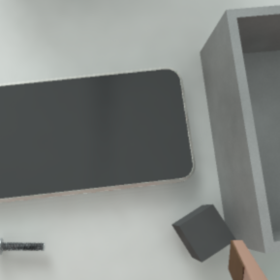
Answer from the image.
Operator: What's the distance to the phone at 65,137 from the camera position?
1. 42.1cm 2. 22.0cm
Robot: 2.
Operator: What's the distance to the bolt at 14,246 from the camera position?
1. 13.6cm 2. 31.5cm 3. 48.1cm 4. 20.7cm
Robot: 4.
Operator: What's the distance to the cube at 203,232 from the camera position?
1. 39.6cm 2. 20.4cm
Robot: 2.
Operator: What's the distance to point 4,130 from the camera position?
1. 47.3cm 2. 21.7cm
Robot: 2.
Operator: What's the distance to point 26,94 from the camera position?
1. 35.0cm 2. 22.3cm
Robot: 2.
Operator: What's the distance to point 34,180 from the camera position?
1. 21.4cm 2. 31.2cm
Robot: 1.
